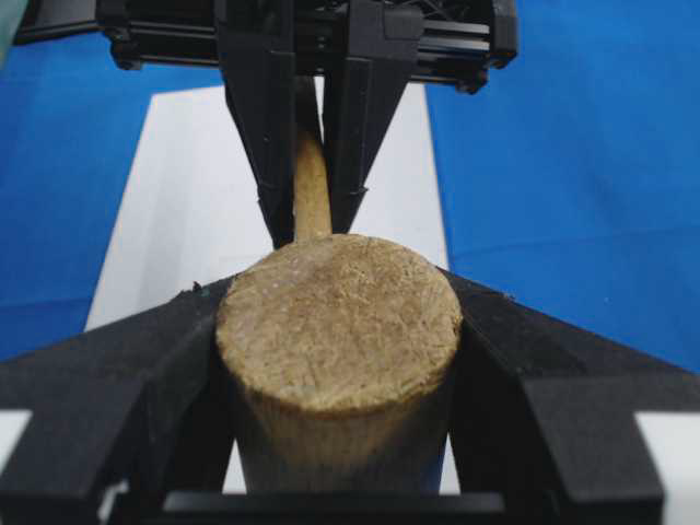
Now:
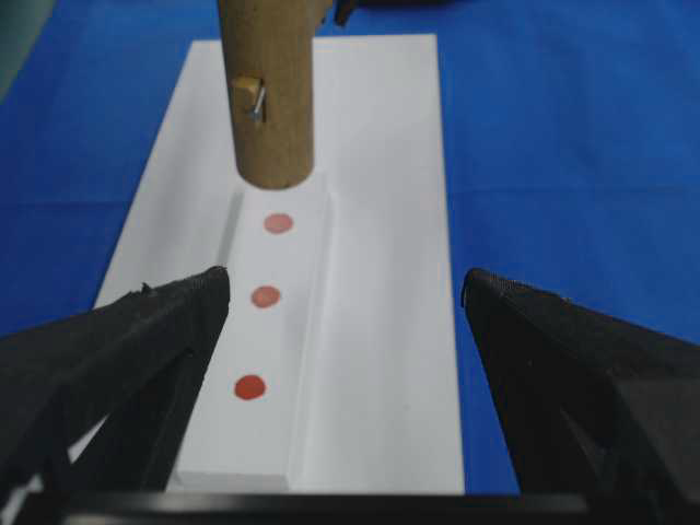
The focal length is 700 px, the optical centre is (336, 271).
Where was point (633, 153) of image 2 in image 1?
[679, 179]
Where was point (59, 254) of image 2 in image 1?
hidden
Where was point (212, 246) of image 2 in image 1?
hidden
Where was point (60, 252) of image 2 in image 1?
hidden
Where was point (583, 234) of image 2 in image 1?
[635, 288]
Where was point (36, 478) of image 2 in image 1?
on the gripper
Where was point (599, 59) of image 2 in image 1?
[623, 68]
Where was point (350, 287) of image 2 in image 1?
hidden
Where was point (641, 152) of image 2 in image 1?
[687, 177]
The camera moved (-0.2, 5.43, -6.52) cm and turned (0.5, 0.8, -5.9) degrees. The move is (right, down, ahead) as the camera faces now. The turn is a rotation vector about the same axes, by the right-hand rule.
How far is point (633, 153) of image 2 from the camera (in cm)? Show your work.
Match in image 1: (679, 179)
Lens distortion: small
Corrected for the turn = (679, 179) rotated by (-0.5, -0.8, 5.9) degrees = (674, 221)
Disparity in y = 221 - 153 = 68 px
Pixels from centre = 221 - 271 = -50 px
Depth = (focal length * move down - pixels from centre * move ahead) / disparity = (700 * 5.43 - (-50) * (-6.52)) / 68 = (3801 - 326) / 68 = 3475 / 68 = 51.1 cm
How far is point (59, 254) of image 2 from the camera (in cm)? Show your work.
Match in image 1: hidden, so can't triangulate
Depth by eye ~ 48.3 cm
